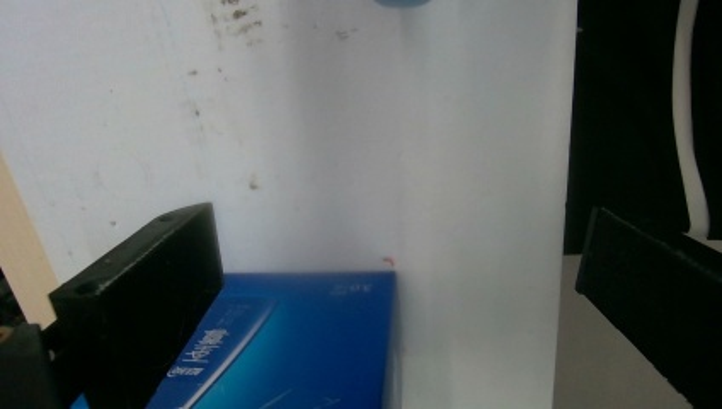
Need depth of the box at <292, 341> from the camera. Measure in m. Number only.

0.252

Give the depth of the point at <249, 292> relative to the camera. Measure in m. Number only.

0.320

how far away is the point at <494, 101> from the camera in this shot
Measure in m. Number only.

0.275

What's the depth to the point at <389, 253>, in m? Number only.

0.327

